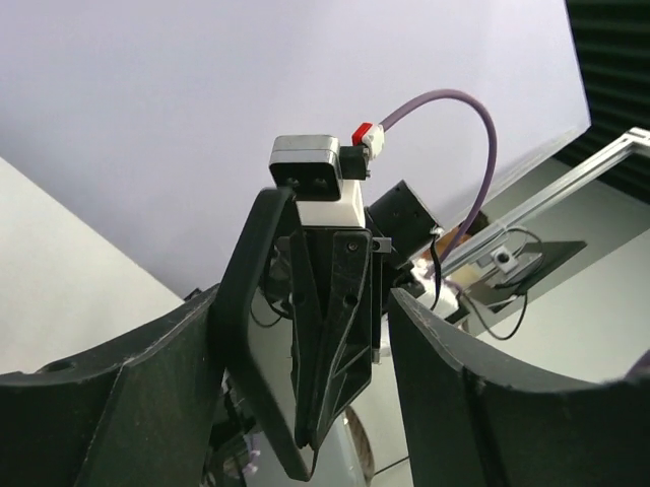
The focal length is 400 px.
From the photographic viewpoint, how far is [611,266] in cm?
257.5

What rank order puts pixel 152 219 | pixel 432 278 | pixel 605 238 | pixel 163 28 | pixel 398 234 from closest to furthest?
pixel 398 234
pixel 432 278
pixel 163 28
pixel 152 219
pixel 605 238

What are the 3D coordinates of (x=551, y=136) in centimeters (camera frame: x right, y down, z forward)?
(53.1, -25.9, 91.7)

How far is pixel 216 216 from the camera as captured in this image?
0.768m

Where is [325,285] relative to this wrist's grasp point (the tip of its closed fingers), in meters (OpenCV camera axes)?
(0.007, 0.006, 0.098)

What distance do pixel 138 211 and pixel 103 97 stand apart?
0.644 feet

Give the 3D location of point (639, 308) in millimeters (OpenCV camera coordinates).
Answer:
(1846, 355, 2302)

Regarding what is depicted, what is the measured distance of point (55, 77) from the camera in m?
0.587

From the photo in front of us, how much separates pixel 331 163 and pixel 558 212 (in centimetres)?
352.2

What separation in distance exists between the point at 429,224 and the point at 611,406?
28.1 cm

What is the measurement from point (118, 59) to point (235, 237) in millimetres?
361

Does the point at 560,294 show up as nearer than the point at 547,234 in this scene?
Yes

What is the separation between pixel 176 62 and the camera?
2.038 feet

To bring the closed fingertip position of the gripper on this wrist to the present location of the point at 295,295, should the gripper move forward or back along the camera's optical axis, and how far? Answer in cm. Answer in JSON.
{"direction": "forward", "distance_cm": 7.9}

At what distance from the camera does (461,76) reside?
780mm

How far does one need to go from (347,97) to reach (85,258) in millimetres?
517

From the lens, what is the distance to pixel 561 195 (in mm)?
842

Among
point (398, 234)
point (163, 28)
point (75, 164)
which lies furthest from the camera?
point (75, 164)

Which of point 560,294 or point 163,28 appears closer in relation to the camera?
point 163,28

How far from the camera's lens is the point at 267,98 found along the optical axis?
27.24 inches

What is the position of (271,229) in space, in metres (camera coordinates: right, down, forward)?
(-0.018, -0.006, 0.139)

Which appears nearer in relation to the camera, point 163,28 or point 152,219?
point 163,28

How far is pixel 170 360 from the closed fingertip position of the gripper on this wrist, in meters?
0.066

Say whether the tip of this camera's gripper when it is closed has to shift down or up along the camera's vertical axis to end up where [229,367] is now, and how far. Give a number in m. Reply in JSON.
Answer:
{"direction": "down", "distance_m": 0.022}

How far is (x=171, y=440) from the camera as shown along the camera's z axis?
0.093m

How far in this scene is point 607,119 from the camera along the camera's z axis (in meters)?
2.688

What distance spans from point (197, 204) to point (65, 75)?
0.279m
